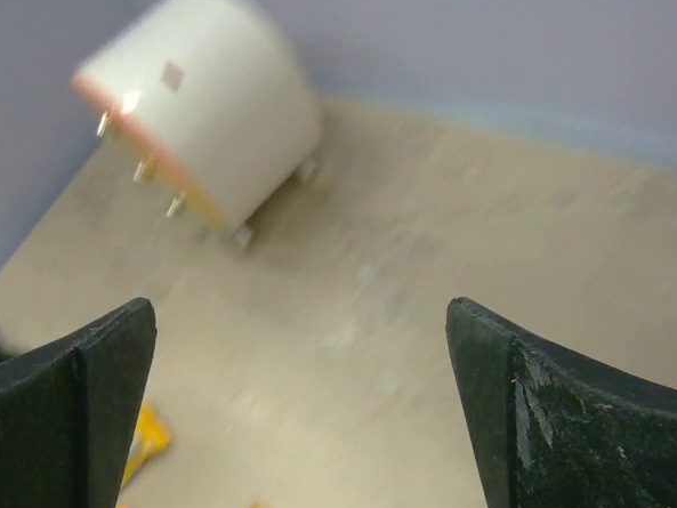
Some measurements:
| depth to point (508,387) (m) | 0.107 |
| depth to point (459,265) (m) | 0.563 |
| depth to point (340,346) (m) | 0.549 |
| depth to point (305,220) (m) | 0.641 |
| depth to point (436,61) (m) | 0.629 |
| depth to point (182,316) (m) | 0.615 |
